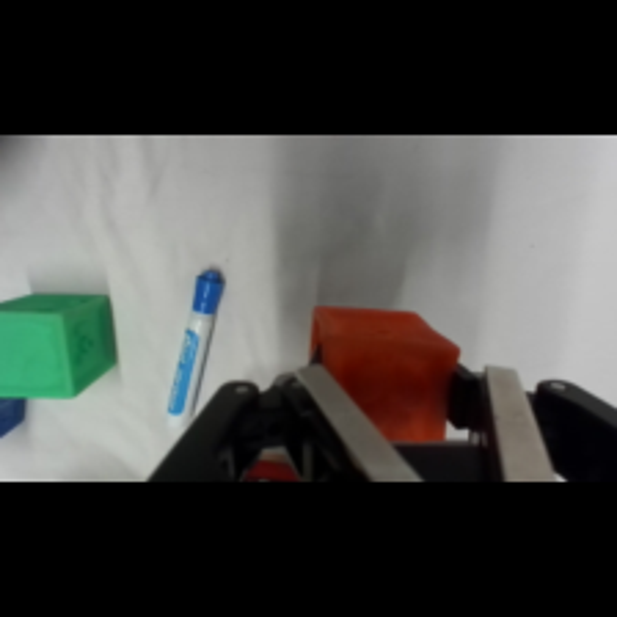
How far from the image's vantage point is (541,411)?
4.20 inches

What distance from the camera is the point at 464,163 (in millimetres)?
228

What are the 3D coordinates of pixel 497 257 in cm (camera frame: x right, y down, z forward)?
(13.7, -4.0, 24.4)

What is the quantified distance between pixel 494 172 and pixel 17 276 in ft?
1.125

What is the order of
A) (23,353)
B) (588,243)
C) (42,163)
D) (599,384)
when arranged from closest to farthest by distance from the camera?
1. (23,353)
2. (42,163)
3. (588,243)
4. (599,384)

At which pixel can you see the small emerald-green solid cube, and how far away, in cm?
(56, 345), 20.0 cm

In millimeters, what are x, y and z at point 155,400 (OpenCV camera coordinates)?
(-122, 70, 264)

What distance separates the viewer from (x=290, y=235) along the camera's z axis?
23.6 cm

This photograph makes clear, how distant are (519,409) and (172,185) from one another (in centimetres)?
23.2

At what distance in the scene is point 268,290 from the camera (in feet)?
0.803

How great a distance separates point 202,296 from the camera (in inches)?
9.08

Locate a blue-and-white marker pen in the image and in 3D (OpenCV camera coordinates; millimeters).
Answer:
(194, 342), at (-82, 22, 237)

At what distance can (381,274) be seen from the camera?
244mm

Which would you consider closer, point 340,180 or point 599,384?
point 340,180

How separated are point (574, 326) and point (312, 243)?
0.698 feet

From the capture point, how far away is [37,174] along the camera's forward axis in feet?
0.728

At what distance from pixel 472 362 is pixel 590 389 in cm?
10.4

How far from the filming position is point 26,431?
26.7 cm

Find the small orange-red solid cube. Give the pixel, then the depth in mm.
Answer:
[381, 370], 128 mm

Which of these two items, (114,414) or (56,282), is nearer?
(56,282)

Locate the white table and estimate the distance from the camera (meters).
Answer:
(414, 221), 0.236 meters
